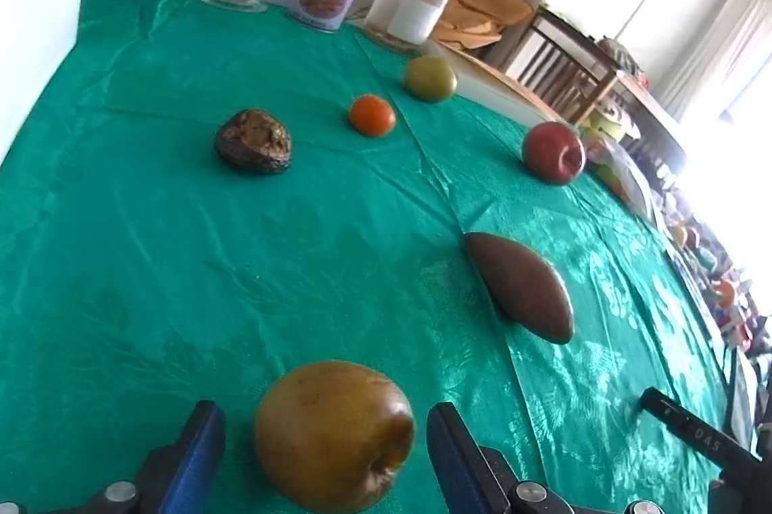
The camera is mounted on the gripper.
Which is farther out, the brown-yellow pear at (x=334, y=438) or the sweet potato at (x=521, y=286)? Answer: The sweet potato.
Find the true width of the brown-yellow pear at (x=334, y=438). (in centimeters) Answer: 4.5 centimeters
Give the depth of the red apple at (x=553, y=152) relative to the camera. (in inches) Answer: Looks like 13.7 inches.
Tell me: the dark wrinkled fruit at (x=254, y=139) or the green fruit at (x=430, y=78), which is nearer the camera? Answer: The dark wrinkled fruit sits closer.
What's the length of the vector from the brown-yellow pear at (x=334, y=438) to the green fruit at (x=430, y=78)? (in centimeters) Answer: The distance is about 36.7 centimeters.
